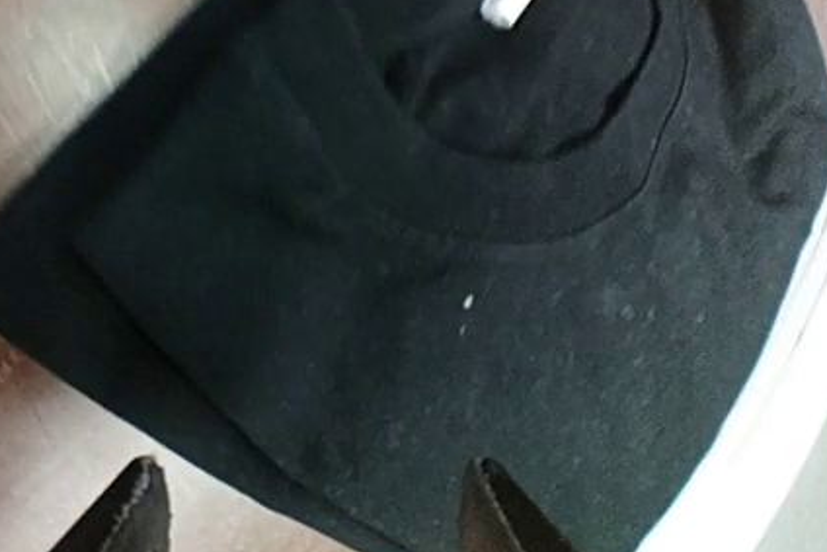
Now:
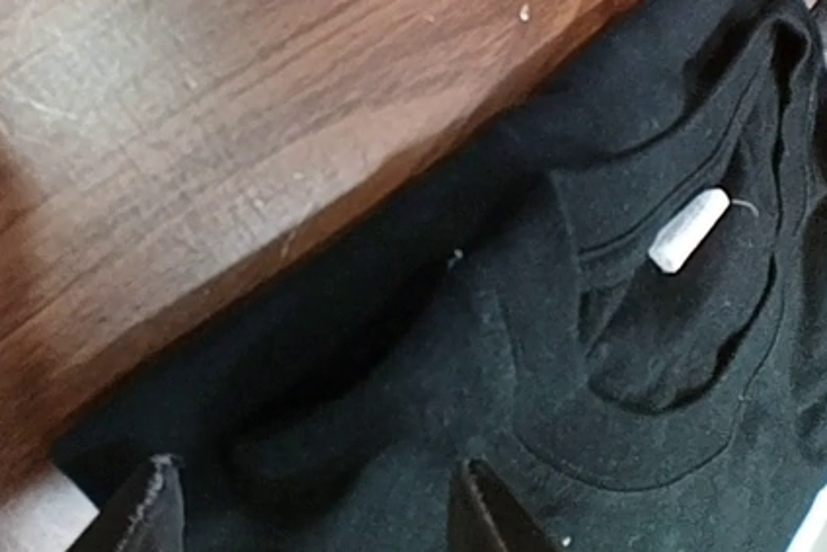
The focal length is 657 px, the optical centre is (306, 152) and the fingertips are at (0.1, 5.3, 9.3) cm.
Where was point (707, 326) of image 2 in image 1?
[575, 70]
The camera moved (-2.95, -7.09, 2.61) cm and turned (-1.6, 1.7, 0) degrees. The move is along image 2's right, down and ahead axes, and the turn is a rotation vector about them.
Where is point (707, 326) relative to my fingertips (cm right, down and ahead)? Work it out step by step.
Match in image 1: (575, 70)
Lens distortion: too large to triangulate
Estimated depth ≈ 15.4 cm
Right of the camera ≈ 11.0 cm
Down from the camera ≈ 4.8 cm
Offset = (right, down, depth) - fingertips = (11.0, 4.8, 15.4) - (0.1, 5.3, 9.3) = (10.9, -0.5, 6.1) cm
Is that point where the fingertips would close? no
